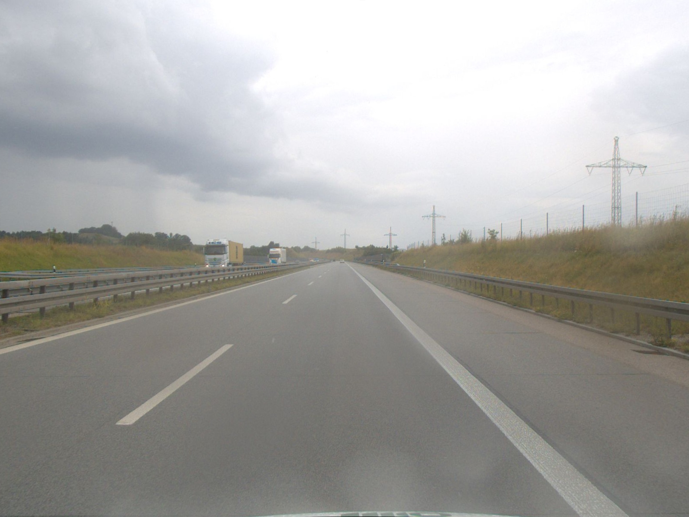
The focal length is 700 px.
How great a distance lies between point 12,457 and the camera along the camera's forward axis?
5.48m

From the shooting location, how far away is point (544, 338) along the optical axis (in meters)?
13.4

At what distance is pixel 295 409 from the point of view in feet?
23.6

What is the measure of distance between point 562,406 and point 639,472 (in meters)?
2.38

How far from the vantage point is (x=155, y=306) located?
24484mm

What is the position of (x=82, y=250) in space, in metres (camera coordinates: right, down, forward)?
(-27.02, -0.77, 72.26)

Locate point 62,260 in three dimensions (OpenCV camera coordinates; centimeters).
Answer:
(-2595, 12, 6466)

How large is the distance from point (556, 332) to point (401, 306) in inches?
324

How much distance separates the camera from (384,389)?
8.30 m

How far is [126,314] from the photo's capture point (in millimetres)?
20881

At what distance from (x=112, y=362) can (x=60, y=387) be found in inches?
86.6

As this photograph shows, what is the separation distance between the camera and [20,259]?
5667 cm

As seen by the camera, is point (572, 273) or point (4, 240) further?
point (4, 240)

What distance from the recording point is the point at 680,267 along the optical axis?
17472 mm

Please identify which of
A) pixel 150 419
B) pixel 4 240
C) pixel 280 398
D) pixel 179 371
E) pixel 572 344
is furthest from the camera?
pixel 4 240

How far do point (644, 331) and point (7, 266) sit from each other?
163ft

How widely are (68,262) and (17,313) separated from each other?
52941 mm

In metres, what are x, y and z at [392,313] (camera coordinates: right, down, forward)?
(1.36, 1.49, 19.78)

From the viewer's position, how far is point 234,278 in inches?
1954

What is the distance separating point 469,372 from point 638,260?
514 inches

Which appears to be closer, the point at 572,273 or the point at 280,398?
the point at 280,398

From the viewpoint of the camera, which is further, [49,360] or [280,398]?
[49,360]

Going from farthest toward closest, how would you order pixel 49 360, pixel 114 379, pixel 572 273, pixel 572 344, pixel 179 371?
pixel 572 273, pixel 572 344, pixel 49 360, pixel 179 371, pixel 114 379
